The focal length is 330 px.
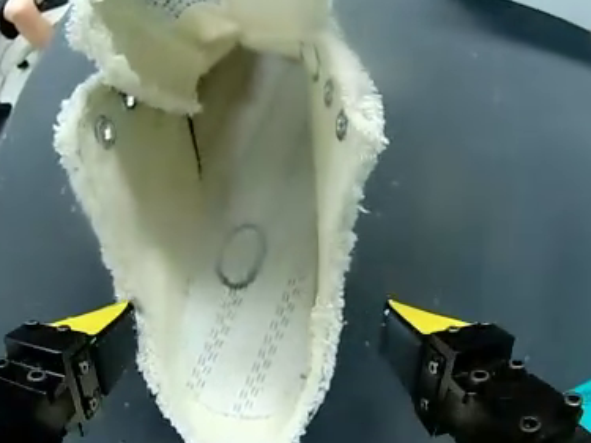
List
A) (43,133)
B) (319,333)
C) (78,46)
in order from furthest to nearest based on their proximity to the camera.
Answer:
(43,133), (319,333), (78,46)

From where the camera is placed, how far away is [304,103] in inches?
7.42

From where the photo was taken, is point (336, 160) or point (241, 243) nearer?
point (336, 160)

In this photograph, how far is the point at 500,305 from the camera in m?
0.166

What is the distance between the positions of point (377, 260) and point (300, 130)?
83 millimetres

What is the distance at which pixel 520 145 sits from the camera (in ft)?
0.650

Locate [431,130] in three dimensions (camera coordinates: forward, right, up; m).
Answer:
(0.198, 0.089, 0.057)

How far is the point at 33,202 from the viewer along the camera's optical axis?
0.574ft

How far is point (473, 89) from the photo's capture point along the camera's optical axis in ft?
0.692

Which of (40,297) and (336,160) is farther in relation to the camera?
(40,297)

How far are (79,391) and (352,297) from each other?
13.2cm

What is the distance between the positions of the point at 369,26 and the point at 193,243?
8.19 inches

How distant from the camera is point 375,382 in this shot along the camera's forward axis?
155mm

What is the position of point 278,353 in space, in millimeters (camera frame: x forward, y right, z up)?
(148, -7, -62)

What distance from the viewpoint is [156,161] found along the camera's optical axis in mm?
127

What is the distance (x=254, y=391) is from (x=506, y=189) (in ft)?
0.626

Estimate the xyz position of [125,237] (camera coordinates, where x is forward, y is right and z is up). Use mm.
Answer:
(104, -58, -6)

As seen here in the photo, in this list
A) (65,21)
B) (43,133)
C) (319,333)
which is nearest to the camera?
(319,333)

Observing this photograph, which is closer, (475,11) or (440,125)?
(440,125)

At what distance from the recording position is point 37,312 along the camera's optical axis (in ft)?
0.507

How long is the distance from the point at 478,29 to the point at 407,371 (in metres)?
0.291

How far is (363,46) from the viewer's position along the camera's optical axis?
0.218 meters

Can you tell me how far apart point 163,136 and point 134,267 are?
58 mm
